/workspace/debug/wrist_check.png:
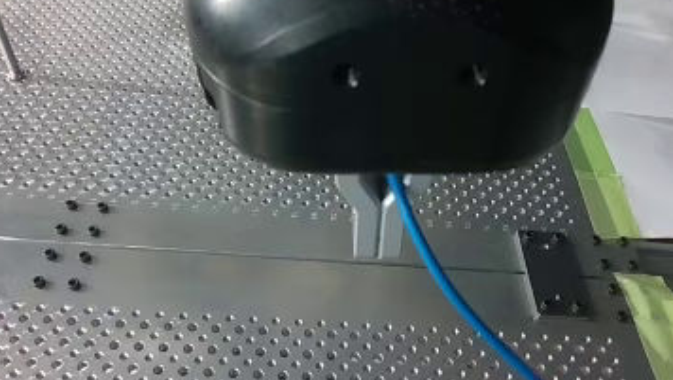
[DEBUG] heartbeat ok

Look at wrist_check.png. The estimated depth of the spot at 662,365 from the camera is 20 in.
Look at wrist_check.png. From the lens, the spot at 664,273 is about 23 in away.
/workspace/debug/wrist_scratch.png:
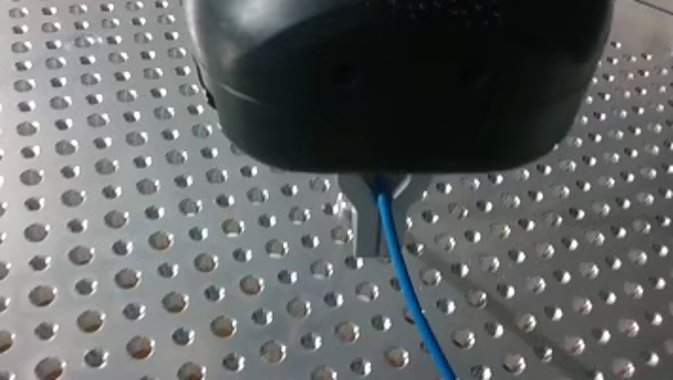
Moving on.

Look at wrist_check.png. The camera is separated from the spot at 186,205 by 23 in.
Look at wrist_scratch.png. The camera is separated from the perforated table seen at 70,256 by 8 in.
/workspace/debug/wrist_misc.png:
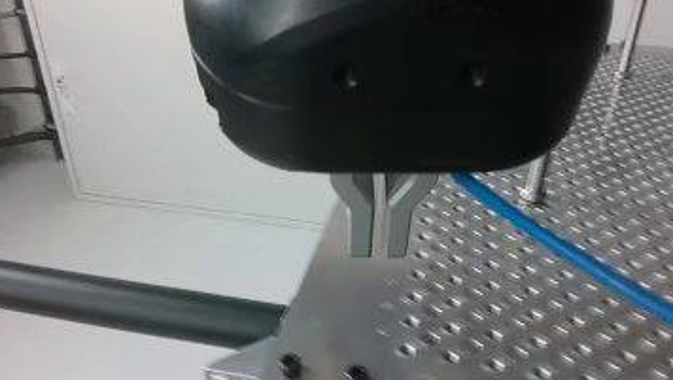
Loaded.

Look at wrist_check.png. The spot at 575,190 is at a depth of 25 in.
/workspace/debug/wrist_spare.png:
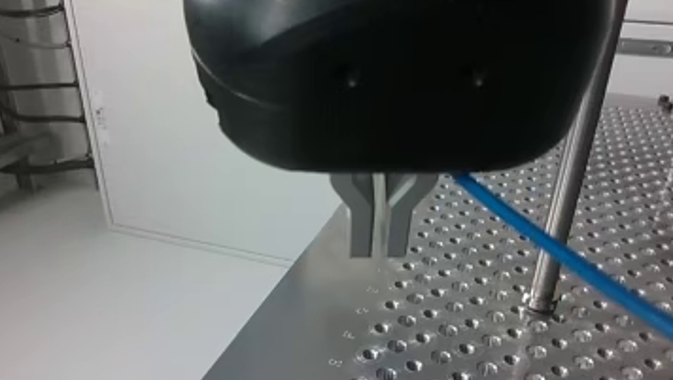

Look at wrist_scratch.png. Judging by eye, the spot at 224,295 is 8 in from the camera.
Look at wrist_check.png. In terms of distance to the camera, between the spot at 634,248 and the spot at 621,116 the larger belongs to the spot at 621,116.
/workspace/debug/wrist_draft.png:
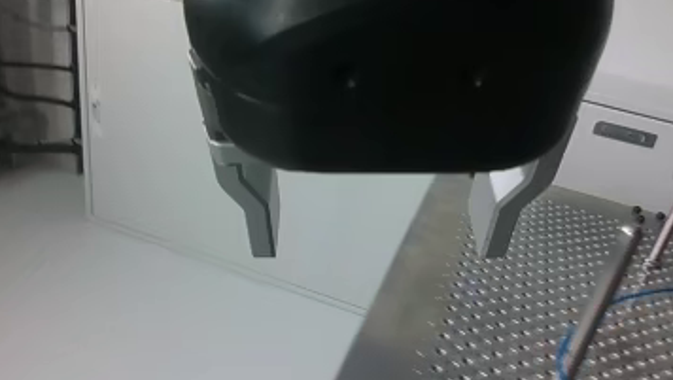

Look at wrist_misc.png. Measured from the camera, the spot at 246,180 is 62 in away.
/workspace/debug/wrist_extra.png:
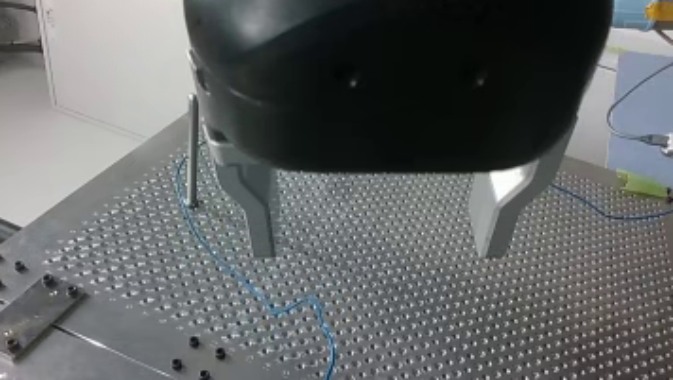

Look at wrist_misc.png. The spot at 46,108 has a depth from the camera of 73 in.
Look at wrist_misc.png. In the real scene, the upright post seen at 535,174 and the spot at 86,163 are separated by 61 in, point to point.
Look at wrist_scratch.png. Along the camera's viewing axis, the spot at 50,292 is 8 in out.
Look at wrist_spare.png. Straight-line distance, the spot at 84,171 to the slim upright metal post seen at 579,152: 77 in.
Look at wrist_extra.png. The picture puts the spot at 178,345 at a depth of 22 in.
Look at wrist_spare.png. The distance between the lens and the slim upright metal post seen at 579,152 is 10 in.
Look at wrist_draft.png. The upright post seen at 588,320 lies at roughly 13 in from the camera.
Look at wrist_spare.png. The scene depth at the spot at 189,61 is 55 in.
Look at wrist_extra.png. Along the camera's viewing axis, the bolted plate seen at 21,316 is 22 in out.
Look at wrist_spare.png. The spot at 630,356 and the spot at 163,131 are 55 in apart.
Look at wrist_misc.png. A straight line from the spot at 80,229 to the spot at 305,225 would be 24 in long.
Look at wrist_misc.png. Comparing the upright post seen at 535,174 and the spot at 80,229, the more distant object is the spot at 80,229.
